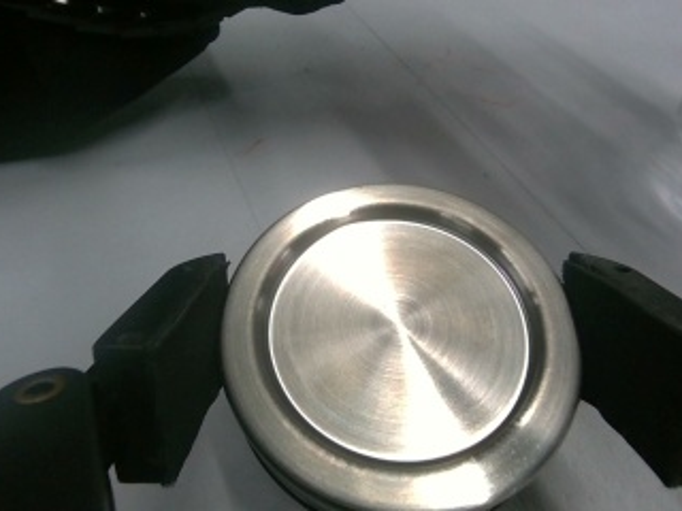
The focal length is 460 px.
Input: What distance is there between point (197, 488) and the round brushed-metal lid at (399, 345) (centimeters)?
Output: Roughly 6.7cm.
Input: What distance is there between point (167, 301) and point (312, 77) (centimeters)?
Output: Roughly 16.3cm.
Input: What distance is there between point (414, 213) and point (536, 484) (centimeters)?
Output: Roughly 7.1cm.
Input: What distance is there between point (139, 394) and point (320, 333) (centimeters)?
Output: Roughly 3.1cm.
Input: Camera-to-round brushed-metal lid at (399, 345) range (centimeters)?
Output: Roughly 8.0cm.
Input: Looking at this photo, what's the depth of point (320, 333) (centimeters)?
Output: Roughly 8.2cm.
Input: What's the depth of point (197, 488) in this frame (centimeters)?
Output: Roughly 11.1cm.
